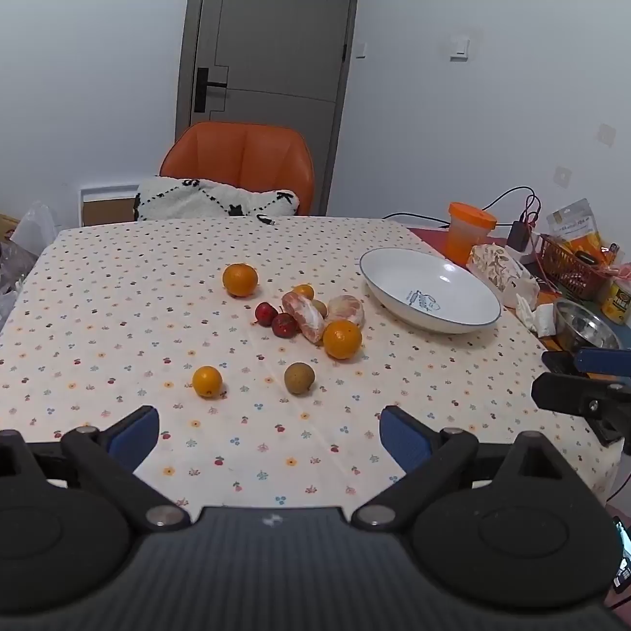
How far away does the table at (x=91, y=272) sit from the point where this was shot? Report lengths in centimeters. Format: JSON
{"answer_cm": 44.8}
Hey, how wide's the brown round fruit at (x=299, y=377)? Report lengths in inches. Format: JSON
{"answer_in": 1.0}
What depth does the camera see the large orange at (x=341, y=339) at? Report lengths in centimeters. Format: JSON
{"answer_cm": 34.1}
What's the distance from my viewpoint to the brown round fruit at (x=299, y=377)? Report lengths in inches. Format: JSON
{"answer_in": 11.9}
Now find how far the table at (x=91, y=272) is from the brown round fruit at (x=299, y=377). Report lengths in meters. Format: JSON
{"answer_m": 0.329}
